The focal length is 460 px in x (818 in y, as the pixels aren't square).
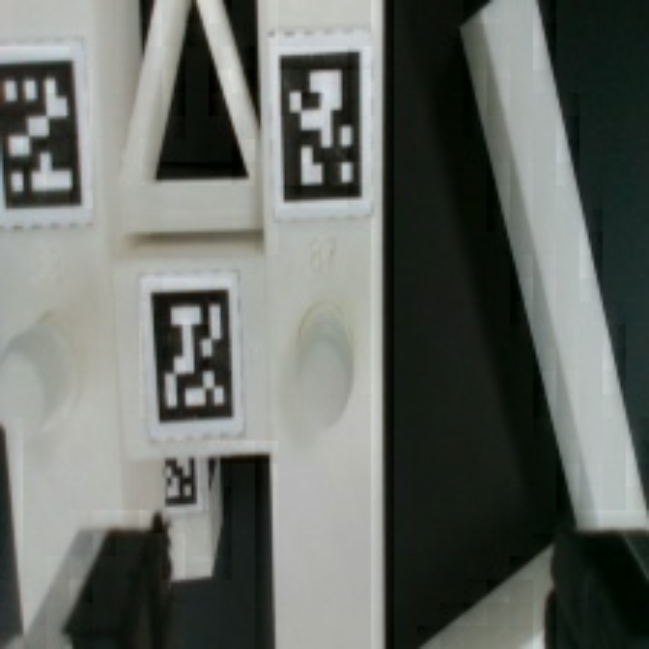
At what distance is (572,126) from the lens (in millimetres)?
207

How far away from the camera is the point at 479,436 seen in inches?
8.75

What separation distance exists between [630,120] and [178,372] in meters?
0.204

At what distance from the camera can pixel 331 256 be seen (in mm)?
115

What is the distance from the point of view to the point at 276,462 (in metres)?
0.122

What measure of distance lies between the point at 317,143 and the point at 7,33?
0.248 feet

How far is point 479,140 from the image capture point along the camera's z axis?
8.18 inches

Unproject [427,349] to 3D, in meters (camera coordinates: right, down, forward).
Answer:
(0.047, 0.008, 0.218)

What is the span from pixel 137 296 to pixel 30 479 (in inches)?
1.64

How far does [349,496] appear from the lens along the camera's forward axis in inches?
4.80

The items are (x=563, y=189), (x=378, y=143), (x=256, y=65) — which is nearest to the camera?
(x=378, y=143)

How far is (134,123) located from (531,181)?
0.475 feet

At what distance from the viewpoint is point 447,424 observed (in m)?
0.222

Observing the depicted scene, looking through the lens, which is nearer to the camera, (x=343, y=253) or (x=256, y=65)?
(x=343, y=253)

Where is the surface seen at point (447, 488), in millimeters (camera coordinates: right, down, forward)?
(58, 47, 225)

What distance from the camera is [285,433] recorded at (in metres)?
0.120

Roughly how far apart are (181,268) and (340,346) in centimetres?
4.2

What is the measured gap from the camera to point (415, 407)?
8.69 inches

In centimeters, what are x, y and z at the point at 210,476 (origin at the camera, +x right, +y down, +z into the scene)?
(-5.3, 3.9, 20.2)

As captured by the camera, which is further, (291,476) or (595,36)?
(595,36)

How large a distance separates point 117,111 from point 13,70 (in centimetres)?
2.3

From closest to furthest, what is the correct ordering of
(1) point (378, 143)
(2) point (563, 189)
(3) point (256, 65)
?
(1) point (378, 143)
(2) point (563, 189)
(3) point (256, 65)

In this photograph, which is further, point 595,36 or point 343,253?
point 595,36
